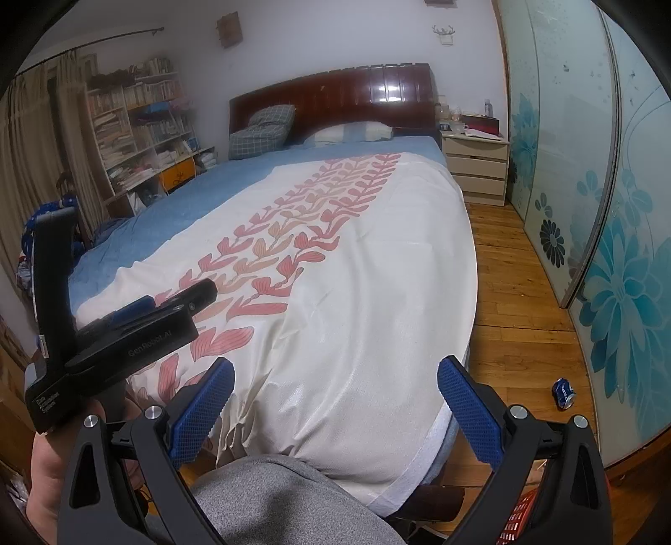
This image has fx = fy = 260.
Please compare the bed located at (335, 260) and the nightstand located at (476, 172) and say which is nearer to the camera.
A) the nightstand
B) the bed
B

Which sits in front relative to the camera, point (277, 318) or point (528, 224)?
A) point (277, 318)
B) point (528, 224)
A

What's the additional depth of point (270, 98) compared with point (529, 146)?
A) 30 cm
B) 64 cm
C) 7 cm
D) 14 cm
B

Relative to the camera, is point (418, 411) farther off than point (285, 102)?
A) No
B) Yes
A

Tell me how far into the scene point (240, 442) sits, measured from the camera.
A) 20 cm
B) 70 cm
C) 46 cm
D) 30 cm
A

